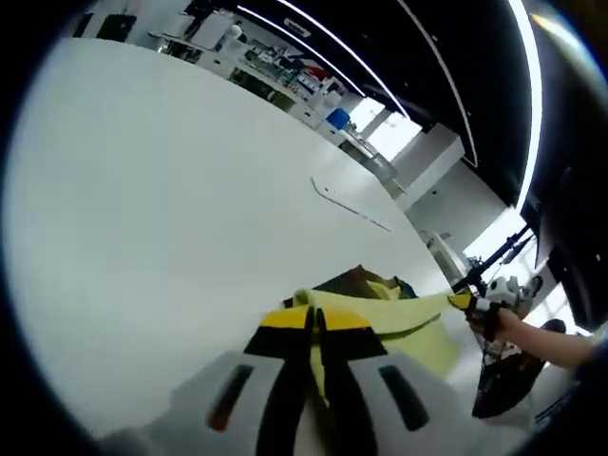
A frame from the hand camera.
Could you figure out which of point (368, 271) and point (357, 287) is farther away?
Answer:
Point (368, 271) is further away.
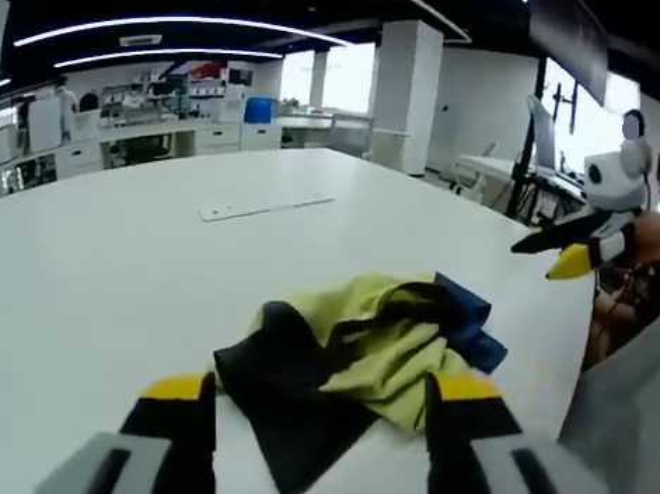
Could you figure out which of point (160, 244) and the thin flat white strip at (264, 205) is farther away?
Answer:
The thin flat white strip at (264, 205) is further away.
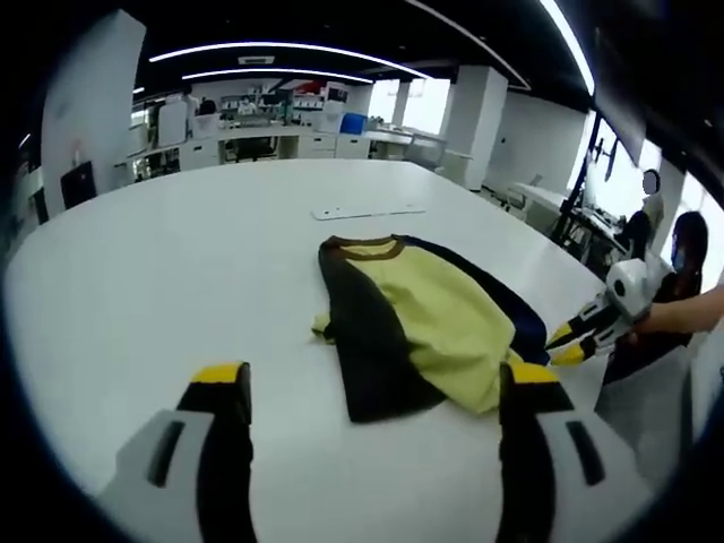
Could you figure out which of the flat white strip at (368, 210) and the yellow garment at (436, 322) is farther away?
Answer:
The flat white strip is further away.
